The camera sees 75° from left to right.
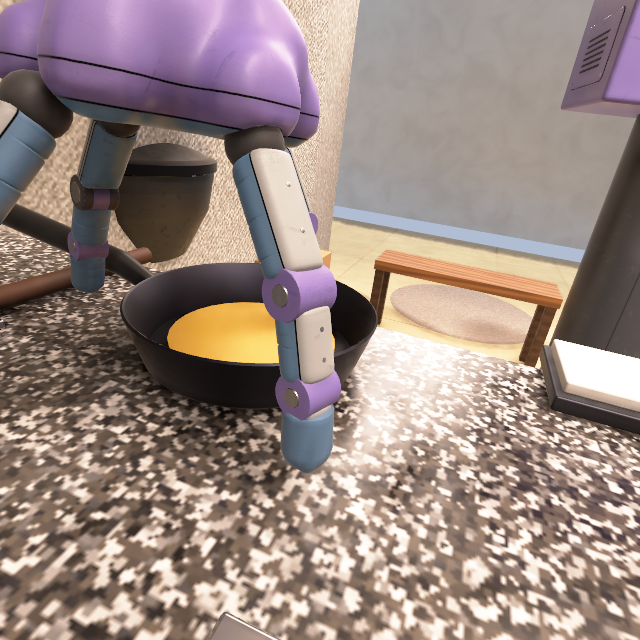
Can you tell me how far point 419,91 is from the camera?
541.2 cm

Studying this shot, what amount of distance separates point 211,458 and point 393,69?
626.8cm

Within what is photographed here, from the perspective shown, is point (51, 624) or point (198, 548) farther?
point (198, 548)

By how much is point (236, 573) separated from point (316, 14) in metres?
2.51

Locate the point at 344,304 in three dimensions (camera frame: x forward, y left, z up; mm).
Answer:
(355, -21, 13)

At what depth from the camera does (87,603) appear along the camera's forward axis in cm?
14.7

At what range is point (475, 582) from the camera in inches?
6.70

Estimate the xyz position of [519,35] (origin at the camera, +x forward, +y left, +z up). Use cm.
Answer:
(484.7, -231.3, 329.9)

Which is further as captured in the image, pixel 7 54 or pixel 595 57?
pixel 595 57

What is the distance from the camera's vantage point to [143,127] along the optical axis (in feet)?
4.09

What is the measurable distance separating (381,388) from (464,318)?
2.63 metres

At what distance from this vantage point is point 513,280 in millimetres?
2122

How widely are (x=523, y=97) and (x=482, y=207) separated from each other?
1.33 m

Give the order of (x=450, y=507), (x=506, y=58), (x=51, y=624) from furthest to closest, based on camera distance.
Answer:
(x=506, y=58) → (x=450, y=507) → (x=51, y=624)

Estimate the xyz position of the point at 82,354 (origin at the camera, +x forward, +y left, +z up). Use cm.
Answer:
(29.0, 16.5, -2.4)

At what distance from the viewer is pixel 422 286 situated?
3267 millimetres

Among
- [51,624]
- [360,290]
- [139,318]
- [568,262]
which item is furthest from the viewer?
[568,262]

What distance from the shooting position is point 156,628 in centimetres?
14.2

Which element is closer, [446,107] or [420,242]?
[420,242]

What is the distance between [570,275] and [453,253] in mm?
1132

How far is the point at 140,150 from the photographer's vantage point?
1.24m

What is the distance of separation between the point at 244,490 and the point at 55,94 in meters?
0.18

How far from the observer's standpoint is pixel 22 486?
0.19 meters
